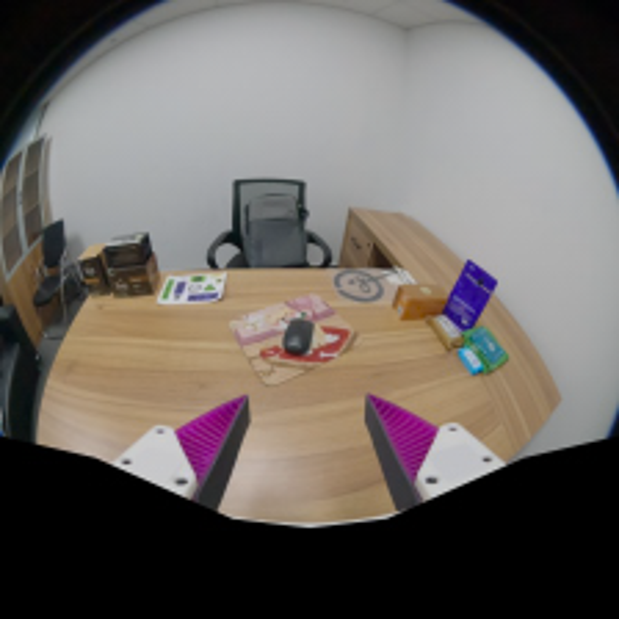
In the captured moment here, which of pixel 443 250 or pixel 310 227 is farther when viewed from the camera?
pixel 310 227

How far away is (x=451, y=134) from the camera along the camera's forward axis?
3.063 ft

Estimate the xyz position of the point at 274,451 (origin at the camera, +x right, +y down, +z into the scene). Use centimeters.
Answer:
(-5.8, 23.7, 34.6)

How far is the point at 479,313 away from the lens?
0.589m

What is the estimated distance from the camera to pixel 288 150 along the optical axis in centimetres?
139.8

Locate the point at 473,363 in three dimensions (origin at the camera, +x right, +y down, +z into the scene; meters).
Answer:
(0.431, 0.144, 0.516)

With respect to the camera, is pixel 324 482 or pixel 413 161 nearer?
pixel 324 482

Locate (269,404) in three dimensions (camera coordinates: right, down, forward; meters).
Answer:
(-0.074, 0.176, 0.414)

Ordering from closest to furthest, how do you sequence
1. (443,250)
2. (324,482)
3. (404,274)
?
(324,482)
(404,274)
(443,250)

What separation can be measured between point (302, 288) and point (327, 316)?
0.130 m

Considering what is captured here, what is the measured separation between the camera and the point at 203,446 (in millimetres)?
92

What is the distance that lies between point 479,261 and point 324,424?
44.40 inches

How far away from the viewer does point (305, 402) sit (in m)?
0.429

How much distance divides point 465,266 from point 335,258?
144.4 cm

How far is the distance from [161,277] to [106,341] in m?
0.284

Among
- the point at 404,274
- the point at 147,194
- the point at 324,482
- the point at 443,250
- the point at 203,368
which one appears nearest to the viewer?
the point at 324,482

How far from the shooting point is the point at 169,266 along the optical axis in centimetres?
176.1

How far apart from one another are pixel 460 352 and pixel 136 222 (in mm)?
2139

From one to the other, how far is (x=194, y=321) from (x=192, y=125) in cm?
148.9

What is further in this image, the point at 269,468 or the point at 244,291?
the point at 244,291

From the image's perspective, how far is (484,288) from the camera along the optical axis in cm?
55.5

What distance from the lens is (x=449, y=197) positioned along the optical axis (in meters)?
1.138

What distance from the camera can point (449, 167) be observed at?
1.062m
